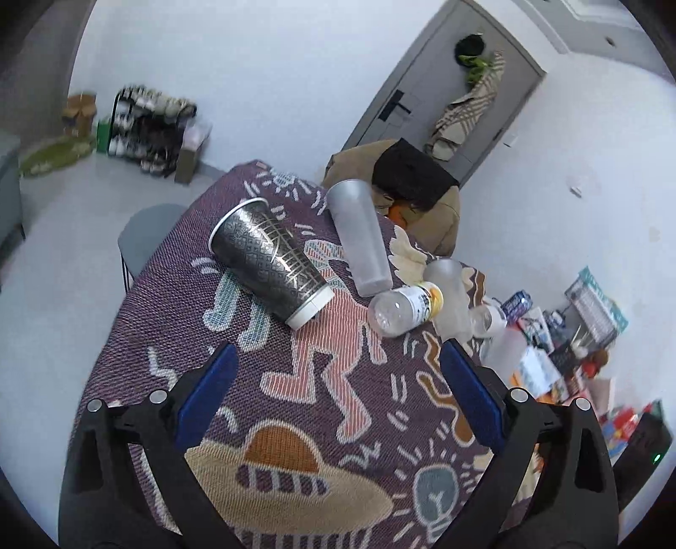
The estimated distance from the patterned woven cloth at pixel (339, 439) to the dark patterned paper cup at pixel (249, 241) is 219 millimetres.
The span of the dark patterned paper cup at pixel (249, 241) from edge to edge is 71 millimetres.
